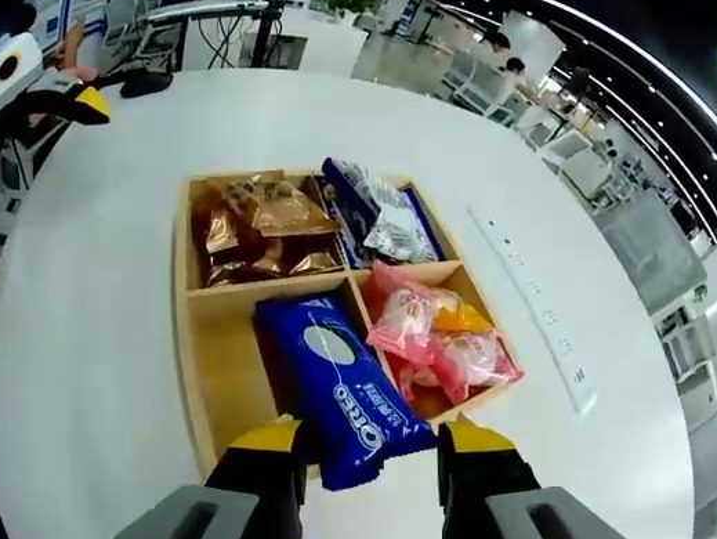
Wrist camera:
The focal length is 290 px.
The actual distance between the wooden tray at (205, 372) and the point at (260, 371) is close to 3.5 centimeters.
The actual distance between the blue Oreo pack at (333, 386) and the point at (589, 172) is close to 555.3 centimeters.
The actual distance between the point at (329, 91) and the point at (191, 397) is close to 53.5 centimeters.
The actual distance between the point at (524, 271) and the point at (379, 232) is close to 25.4 centimeters.
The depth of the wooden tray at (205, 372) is 15.0 centimeters.
